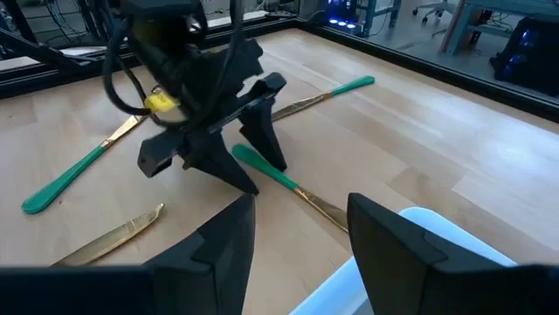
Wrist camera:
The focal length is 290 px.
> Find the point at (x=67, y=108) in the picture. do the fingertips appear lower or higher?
lower
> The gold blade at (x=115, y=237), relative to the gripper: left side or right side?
left
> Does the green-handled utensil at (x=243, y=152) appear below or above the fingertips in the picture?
above
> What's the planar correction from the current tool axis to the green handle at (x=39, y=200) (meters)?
left by 0.252 m, down by 0.084 m
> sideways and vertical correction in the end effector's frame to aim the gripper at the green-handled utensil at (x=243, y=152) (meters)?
left by 0.055 m, down by 0.060 m
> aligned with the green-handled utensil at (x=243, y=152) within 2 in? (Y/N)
N
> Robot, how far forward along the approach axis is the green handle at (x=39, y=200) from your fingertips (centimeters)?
15.3 cm
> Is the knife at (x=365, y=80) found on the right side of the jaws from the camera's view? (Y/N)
Y
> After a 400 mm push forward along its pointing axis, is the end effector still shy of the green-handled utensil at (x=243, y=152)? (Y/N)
N
